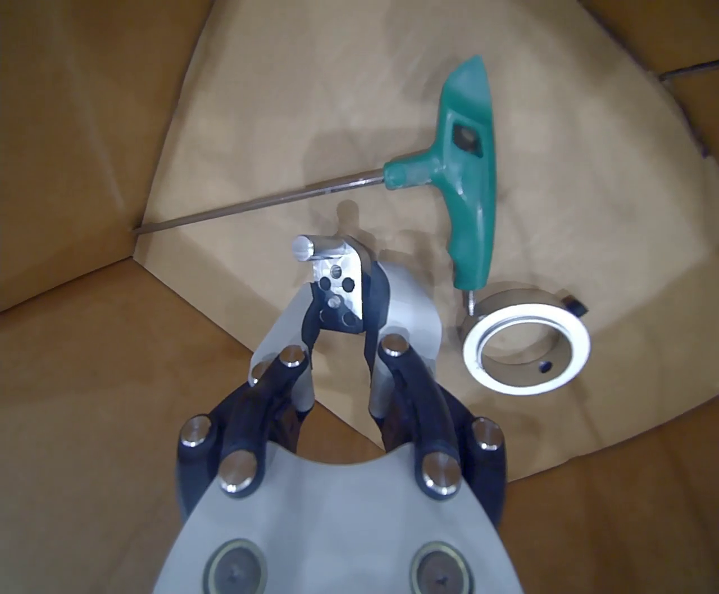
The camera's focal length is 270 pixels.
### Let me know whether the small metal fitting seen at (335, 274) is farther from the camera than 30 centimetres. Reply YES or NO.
NO

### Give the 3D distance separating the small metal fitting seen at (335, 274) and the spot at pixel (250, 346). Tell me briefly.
About 9.9 centimetres, straight-line.

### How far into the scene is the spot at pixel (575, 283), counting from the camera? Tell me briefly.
The camera is 10.7 centimetres from the spot at pixel (575, 283).

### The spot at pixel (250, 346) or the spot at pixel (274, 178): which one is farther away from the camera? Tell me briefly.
The spot at pixel (250, 346) is the more distant one.

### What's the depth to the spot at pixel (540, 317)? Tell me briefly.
Estimated at 10.5 centimetres.

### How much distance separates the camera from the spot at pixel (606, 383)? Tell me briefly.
Its depth is about 12.3 centimetres.

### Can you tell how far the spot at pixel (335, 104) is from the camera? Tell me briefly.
I'd estimate 10.2 centimetres.

